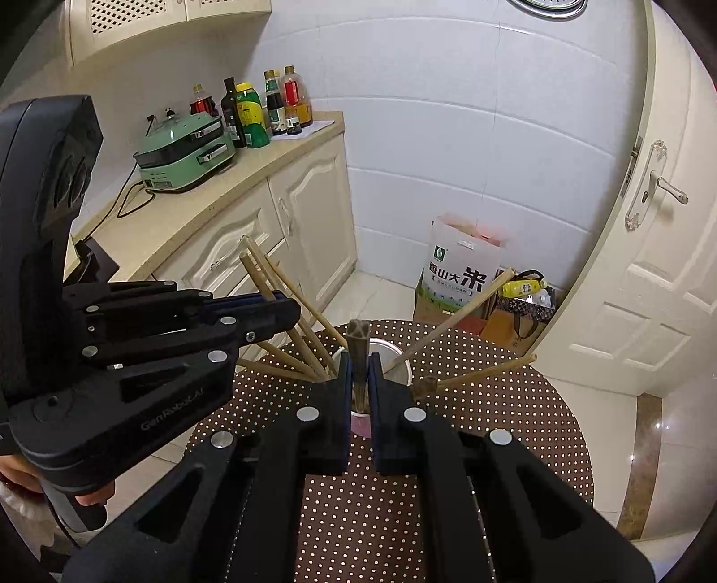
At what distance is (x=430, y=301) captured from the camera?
107.0 cm

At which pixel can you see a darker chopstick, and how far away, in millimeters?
(359,345), 114 millimeters

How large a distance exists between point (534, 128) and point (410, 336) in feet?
2.340

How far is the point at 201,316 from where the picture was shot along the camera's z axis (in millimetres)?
113

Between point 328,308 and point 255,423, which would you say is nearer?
point 255,423

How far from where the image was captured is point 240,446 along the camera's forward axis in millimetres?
63

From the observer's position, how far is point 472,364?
0.344m

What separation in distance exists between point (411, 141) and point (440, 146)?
0.101 meters

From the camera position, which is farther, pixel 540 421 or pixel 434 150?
pixel 434 150

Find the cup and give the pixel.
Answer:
[386, 355]

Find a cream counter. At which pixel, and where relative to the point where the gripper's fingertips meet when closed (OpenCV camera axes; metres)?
[215,197], offset (-0.333, -0.257, 0.430)

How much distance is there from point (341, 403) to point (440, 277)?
0.938 meters

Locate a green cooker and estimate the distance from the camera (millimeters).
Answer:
(184, 155), 545 millimeters

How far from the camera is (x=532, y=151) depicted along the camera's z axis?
624 mm

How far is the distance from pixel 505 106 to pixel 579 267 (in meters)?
0.625

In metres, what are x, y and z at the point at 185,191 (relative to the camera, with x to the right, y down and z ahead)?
(-0.475, -0.279, 0.617)

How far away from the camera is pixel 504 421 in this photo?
0.939 feet

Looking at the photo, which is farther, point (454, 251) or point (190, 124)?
point (454, 251)

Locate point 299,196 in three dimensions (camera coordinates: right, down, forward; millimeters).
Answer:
(-186, -306, 831)

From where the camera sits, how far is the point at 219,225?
1.957 feet

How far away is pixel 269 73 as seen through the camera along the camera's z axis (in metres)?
0.676
